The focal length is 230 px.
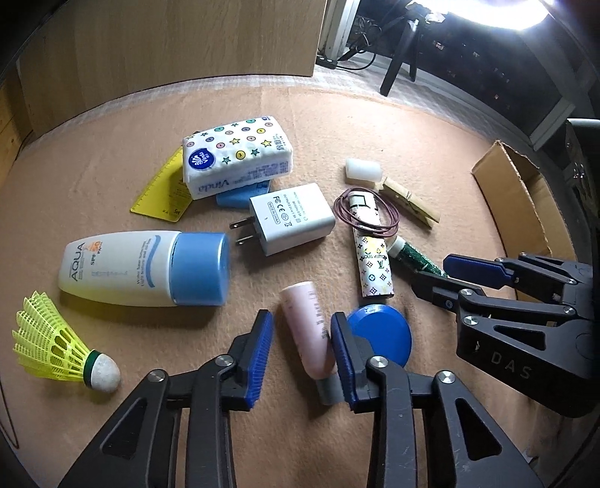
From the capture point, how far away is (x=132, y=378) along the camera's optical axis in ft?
0.34

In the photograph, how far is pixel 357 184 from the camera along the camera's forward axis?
0.19m

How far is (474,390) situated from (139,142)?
0.40 meters

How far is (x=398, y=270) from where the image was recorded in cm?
16.2

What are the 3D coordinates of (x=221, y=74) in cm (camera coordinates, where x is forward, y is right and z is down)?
(23.9, -11.3, -26.0)

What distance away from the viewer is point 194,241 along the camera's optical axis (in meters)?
0.12

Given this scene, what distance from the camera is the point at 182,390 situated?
6.2 centimetres

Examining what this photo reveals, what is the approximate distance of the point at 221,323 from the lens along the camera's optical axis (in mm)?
130

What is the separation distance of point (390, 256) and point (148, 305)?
0.554ft

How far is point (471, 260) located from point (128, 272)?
22.2 centimetres

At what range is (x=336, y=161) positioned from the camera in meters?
0.19

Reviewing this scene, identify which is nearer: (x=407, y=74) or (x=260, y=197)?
(x=260, y=197)

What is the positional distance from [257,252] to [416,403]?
0.412 feet

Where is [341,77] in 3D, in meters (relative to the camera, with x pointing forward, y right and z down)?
(0.282, 0.065, -0.285)

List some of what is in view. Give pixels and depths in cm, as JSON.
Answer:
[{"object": "pink tube", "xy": [307, 330], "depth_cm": 11.6}, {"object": "blue disc", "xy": [378, 334], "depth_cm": 12.7}]

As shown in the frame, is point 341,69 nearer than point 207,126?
No

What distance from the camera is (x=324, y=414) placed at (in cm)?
11.7

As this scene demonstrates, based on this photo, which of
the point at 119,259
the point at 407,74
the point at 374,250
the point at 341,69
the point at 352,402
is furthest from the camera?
the point at 407,74
